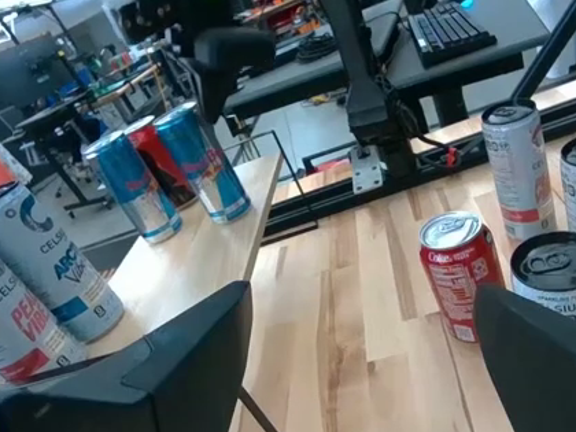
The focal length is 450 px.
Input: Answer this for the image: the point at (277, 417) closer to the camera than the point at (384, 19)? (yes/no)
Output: Yes.
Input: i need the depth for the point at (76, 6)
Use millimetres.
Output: 4669 millimeters, roughly.
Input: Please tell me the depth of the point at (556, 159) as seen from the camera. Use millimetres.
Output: 606 millimeters.
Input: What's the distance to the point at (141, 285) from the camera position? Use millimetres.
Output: Somewhere near 492 millimeters.
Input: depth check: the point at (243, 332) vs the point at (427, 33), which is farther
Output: Farther: the point at (427, 33)
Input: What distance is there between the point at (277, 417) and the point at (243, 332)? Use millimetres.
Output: approx 398 millimeters
